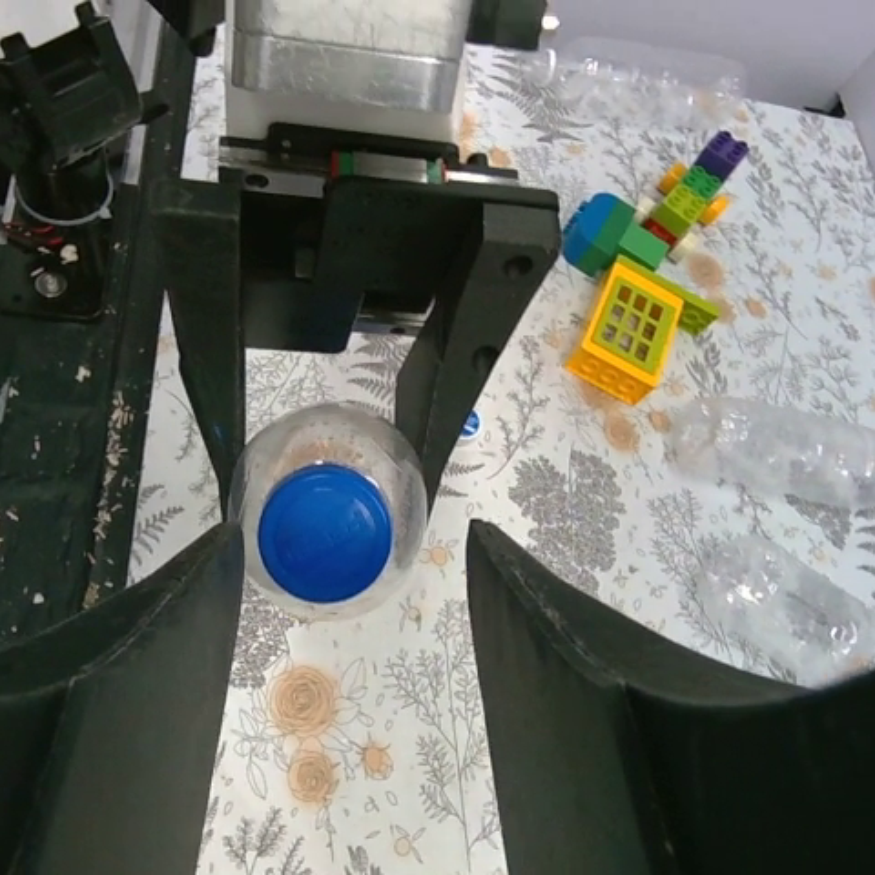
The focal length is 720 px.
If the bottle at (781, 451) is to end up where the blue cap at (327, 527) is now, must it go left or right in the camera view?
Left
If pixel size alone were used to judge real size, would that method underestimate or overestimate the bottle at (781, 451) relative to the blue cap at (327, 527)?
Underestimate
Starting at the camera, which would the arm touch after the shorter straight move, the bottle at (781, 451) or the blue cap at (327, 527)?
The blue cap
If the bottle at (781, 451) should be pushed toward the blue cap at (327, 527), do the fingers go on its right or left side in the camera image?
Right
